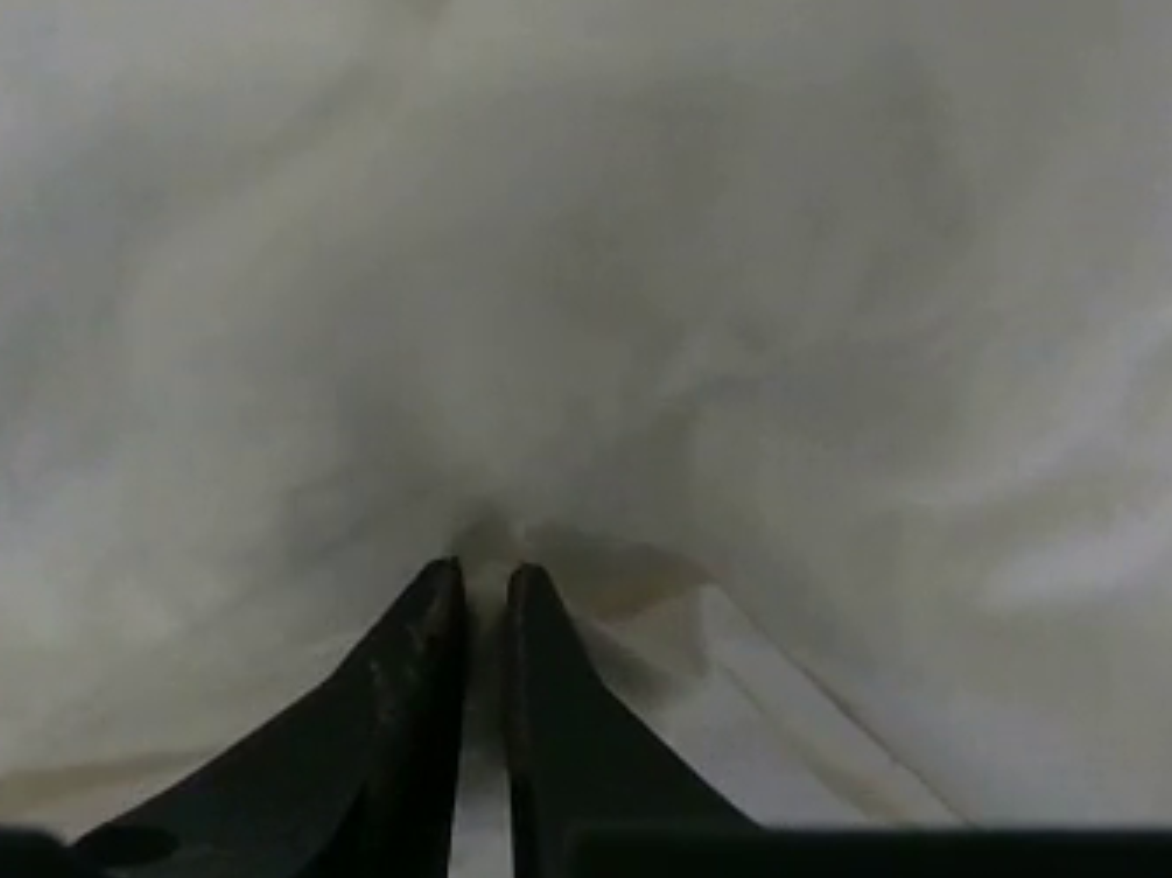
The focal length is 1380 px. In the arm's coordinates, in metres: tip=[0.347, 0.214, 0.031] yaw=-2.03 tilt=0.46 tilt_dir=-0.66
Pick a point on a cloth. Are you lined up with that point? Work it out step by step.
Cloth: at (648, 183)
Spot straight below the gripper: (482, 570)
Error right in the image ≈ 0.017 m
Error up in the image ≈ 0.044 m
Image right, in the arm's axes = (cos(yaw), sin(yaw)) = (cos(-2.03), sin(-2.03)) = (-0.443, -0.896)
Image up, in the arm's axes = (-sin(yaw), cos(yaw)) = (0.896, -0.443)
Move = error right × image right + error up × image up = 0.017 × (-0.443, -0.896) + 0.044 × (0.896, -0.443) = (0.032, -0.035) m
Goal = tip + move = (0.347, 0.214) + (0.032, -0.035) = (0.379, 0.179) m
Length of the move = √(0.032² + (-0.035)²) = 0.047 m
Lined up (within 0.02 m)? 0.047 ≥ 0.02, so no
